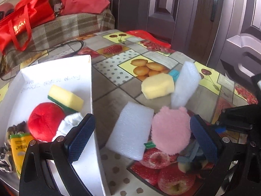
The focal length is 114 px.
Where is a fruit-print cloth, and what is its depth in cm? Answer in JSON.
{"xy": [125, 67], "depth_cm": 30.7}
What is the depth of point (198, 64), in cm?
35.4
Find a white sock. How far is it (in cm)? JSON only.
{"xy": [67, 124], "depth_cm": 11.6}
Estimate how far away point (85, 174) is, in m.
0.102
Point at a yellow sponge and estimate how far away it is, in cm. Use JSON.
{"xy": [158, 85], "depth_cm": 20.3}
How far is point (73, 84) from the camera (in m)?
0.227
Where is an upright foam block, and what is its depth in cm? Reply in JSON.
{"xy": [184, 85], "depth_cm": 17.5}
